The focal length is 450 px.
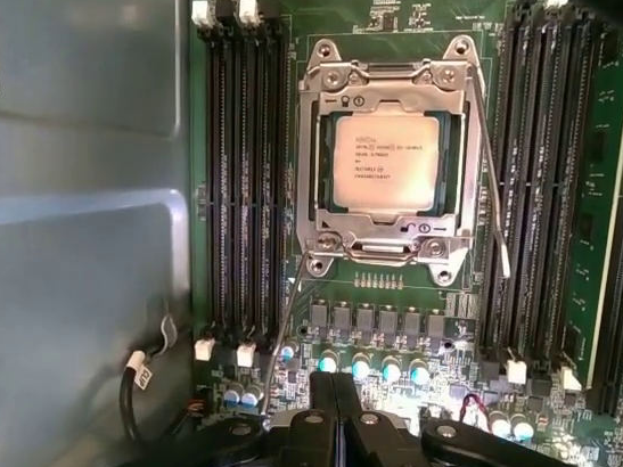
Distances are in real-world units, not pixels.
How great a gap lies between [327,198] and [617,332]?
0.435ft

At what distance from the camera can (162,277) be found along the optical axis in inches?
8.05

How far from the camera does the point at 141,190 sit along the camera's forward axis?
18.0 centimetres

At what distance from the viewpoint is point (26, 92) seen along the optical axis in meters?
0.120

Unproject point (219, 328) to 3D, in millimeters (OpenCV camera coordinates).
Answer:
(-44, 45, 211)

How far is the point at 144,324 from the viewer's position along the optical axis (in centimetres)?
19.0

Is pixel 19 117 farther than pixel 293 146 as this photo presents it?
No

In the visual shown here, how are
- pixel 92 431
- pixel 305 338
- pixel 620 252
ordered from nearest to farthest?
pixel 92 431
pixel 620 252
pixel 305 338

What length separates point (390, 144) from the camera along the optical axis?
187 mm

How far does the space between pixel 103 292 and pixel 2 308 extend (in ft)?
0.146

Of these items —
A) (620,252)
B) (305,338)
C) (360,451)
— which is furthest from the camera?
(305,338)

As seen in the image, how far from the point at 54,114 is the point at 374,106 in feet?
0.384

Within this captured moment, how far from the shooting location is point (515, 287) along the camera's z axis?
191mm

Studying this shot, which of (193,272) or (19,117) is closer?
(19,117)

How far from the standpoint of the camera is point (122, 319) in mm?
175

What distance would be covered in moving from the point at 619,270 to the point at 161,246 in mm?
193

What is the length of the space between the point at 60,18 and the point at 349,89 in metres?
0.106

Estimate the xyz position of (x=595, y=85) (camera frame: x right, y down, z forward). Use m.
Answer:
(0.105, -0.055, 0.170)

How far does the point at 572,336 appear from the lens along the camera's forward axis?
0.176 metres

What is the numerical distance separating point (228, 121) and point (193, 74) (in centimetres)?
2.8

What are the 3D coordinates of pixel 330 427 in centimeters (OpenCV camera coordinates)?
(0.5, 4.7, 10.8)

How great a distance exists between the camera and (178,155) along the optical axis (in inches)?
8.04

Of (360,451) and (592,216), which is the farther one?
(592,216)
